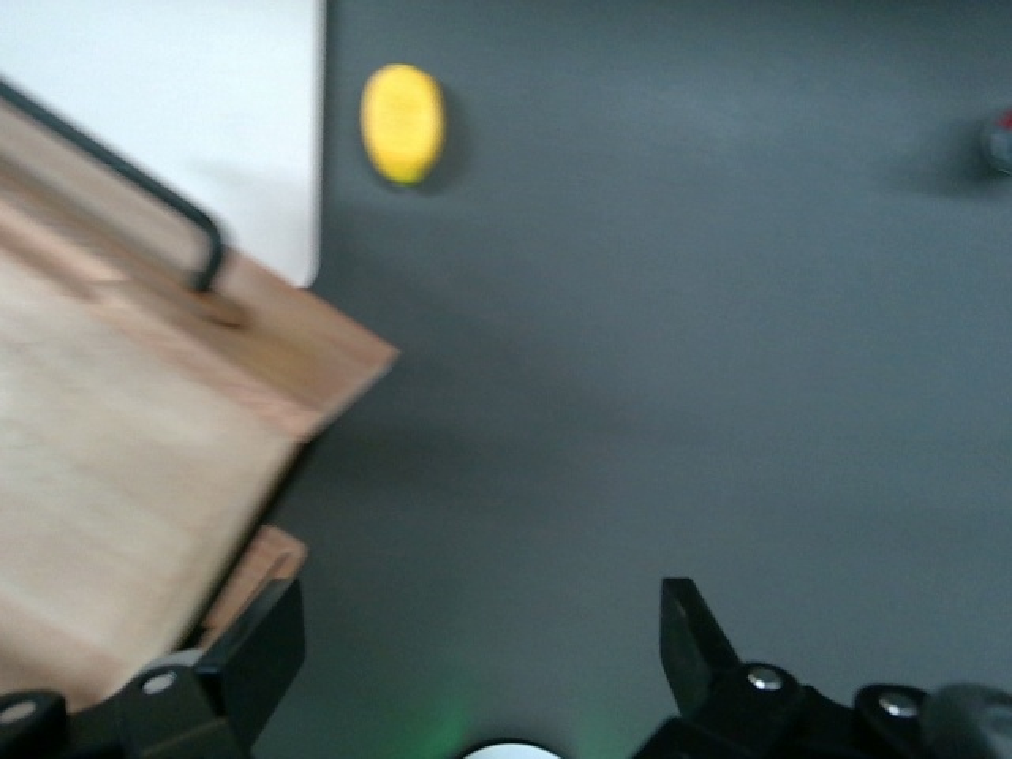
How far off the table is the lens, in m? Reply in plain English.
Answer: The lens's height over the table is 0.519 m.
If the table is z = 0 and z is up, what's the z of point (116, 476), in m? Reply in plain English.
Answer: Measured up from the table, point (116, 476) is at 0.207 m.
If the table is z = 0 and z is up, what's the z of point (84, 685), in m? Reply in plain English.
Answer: Point (84, 685) is 0.211 m above the table.
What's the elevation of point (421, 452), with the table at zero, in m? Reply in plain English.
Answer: Measured up from the table, point (421, 452) is at 0.000 m.
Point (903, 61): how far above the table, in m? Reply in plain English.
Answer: Relative to the table, the height of point (903, 61) is 0.000 m.
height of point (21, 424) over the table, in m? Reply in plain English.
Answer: Point (21, 424) is 0.202 m above the table.
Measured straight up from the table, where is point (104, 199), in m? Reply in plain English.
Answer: Measured up from the table, point (104, 199) is at 0.230 m.
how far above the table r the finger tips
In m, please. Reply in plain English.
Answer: The tool tip's height over the table is 0.385 m.
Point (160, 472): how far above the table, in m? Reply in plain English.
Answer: Point (160, 472) is 0.209 m above the table.
